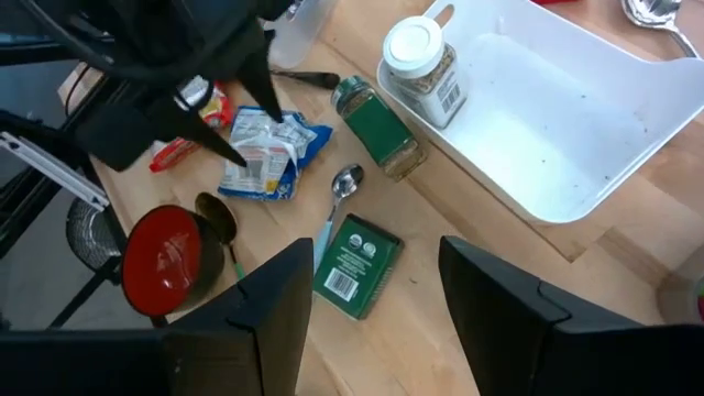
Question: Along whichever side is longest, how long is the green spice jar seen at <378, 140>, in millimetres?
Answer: 111 millimetres

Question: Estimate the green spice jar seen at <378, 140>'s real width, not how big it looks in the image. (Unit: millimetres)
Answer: 39 millimetres

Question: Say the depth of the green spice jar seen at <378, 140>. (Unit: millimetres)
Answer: 330 millimetres

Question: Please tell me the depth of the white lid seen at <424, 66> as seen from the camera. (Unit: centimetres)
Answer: 25.6 centimetres

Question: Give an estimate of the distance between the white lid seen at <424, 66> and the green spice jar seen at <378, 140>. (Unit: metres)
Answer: 0.089 metres

